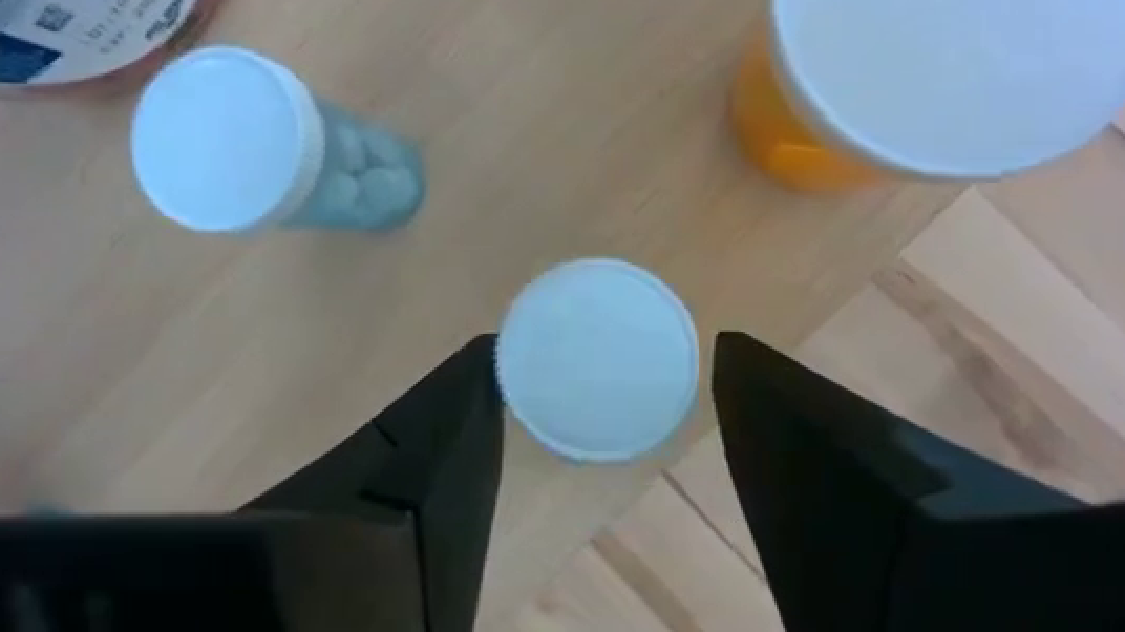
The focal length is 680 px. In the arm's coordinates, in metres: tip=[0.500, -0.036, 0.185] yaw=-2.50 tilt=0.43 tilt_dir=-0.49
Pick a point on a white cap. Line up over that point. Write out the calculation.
White cap: pixel (599, 343)
Spot straight below the gripper: (624, 367)
Gap right in the image ≈ -0.001 m
Gap up in the image ≈ 0.006 m
Image right, in the arm's axes = (cos(yaw), sin(yaw)) = (cos(-2.50), sin(-2.50)) = (-0.801, -0.598)
Image up, in the arm's axes = (-sin(yaw), cos(yaw)) = (0.598, -0.801)
Move = gap right × image right + gap up × image up = -0.001 × (-0.801, -0.598) + 0.006 × (0.598, -0.801) = (0.004, -0.004) m
New position = tip + move = (0.500, -0.036) + (0.004, -0.004) = (0.504, -0.040) m
Distance to move = √(0.004² + (-0.004)²) = 0.006 m
Already lined up (within 0.02 m)? 0.006 < 0.02, so yes
